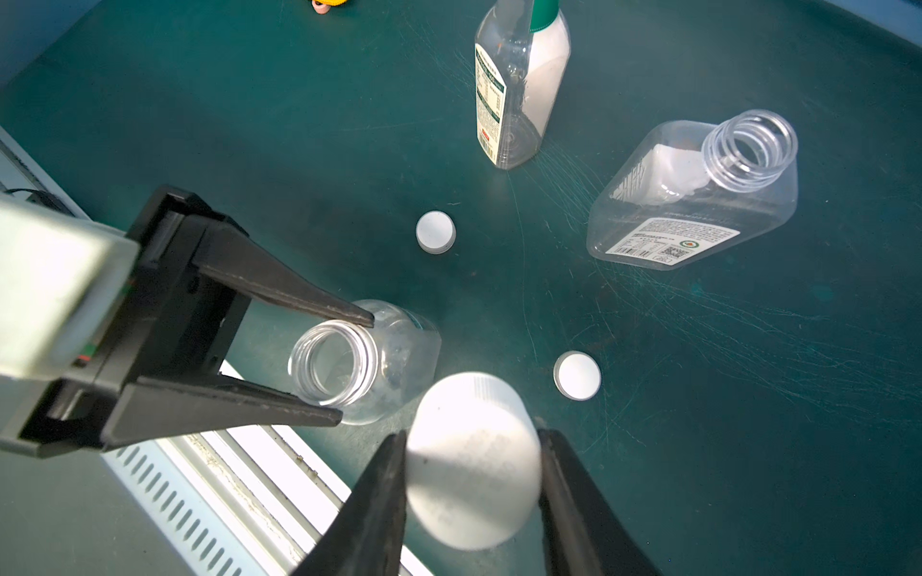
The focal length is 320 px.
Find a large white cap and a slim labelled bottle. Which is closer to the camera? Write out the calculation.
Large white cap: at (472, 440), depth: about 8.2 cm
Slim labelled bottle: at (523, 34), depth: about 22.3 cm
Compare the depths: 8.2 < 22.3
Closer to the camera: large white cap
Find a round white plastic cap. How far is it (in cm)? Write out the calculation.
Position in the image: (433, 226)
Edges: (429, 212), (442, 252)
Span in pixels = sqrt((442 - 429)^2 + (252 - 212)^2) = 42 px
Actual span: about 4.2 cm
Distance from the camera = focal length * actual span / span in pixels = 320 * 4.2 / 42 = 32.0 cm
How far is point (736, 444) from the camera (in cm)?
28.8
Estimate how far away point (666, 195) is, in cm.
20.5
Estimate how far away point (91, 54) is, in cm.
40.5
